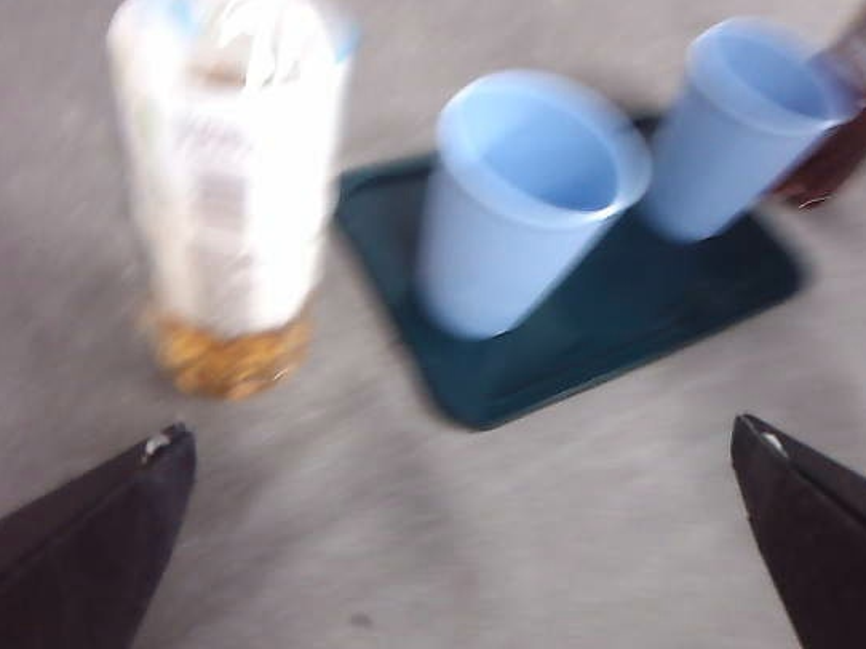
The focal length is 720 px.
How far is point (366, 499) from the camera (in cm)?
30.0
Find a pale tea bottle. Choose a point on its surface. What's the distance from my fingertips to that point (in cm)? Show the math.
Where the fingertips would meet: pixel (471, 441), depth ≈ 12.3 cm
Pale tea bottle: pixel (232, 202), depth ≈ 20.9 cm
Forward = object depth - fingertip depth = 20.9 - 12.3 = 8.6 cm
Right of the fingertips ≈ -6.8 cm
Down from the fingertips ≈ -4.8 cm
Distance = √(forward² + right² + down²) = √(8.6² + (-6.8)² + (-4.8)²) = 12.0 cm
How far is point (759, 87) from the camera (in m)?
0.414
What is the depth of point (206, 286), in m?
0.241
